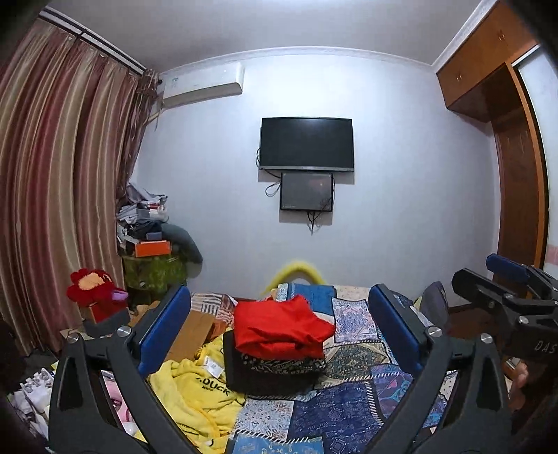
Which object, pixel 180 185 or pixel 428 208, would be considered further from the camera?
pixel 180 185

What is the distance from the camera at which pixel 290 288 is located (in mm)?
887

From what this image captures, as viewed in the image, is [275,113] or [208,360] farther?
[275,113]

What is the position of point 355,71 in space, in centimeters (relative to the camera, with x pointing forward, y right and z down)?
(150.5, 70.1, -142.0)

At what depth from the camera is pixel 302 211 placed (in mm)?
1655

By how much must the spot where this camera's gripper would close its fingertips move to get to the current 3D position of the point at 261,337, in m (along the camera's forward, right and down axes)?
(0.269, -0.039, 0.197)

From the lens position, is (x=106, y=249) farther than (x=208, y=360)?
Yes

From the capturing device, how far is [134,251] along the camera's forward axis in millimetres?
1298

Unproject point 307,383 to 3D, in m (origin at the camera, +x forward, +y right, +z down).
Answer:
(0.448, 0.073, 0.417)

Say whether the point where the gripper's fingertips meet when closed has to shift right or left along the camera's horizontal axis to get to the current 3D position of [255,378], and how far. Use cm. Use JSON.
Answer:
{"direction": "left", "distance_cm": 6.1}

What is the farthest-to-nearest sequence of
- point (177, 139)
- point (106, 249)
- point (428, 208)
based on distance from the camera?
point (177, 139), point (428, 208), point (106, 249)

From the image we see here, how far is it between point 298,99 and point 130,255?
6.102ft

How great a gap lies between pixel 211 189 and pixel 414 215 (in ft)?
5.70

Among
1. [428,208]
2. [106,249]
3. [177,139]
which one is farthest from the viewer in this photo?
[177,139]

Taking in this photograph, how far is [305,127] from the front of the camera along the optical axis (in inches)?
60.93

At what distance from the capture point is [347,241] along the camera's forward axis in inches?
64.02

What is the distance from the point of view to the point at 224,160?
1.72 metres

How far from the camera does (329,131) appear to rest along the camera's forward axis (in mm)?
1525

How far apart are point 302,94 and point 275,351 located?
1.84 meters

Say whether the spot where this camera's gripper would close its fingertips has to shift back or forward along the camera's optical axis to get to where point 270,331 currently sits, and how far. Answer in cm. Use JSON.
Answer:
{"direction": "forward", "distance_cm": 27.9}

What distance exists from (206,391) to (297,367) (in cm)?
23.1

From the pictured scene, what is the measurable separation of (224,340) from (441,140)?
220.8 centimetres

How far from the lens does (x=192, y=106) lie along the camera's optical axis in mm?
1740

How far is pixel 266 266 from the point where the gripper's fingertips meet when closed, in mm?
1625

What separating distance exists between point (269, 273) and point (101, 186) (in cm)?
159.9

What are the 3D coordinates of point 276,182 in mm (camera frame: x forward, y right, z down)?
(1672, -31, -341)

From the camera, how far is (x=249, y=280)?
174.9 centimetres
